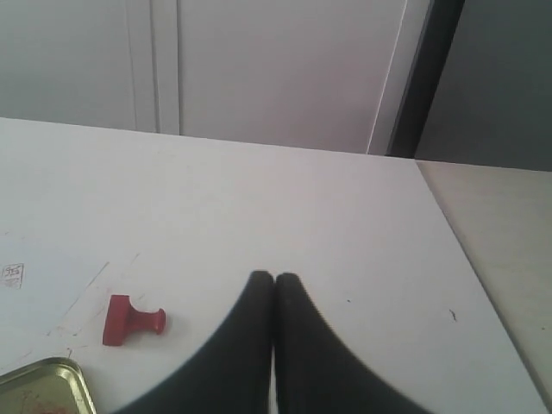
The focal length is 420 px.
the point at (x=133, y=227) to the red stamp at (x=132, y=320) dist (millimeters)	159
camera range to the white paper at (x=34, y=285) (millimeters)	445
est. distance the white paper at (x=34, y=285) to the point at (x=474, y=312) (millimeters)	472
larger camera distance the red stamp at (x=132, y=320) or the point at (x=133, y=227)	point at (x=133, y=227)
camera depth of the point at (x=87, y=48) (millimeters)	844
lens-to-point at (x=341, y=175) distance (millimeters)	690
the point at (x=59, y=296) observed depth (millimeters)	438
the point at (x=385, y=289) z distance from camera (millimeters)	488
